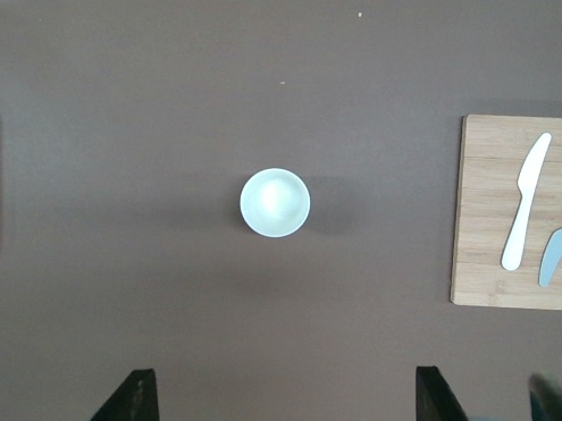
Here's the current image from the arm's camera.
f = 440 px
**Question:** Kindly provide the distance between the spot at column 85, row 318 and the spot at column 367, row 232. (Unit: cm)
**Answer:** approximately 39.3 cm

**Question:** Under 82 cm from the camera, the spot at column 367, row 232?
**Answer:** yes

**Question:** Camera distance of the spot at column 309, row 19? (Unit: cm)
**Answer:** approximately 54.7 cm

**Question:** distance from camera to the spot at column 85, row 318? (Unit: cm)
**Answer:** approximately 60.6 cm

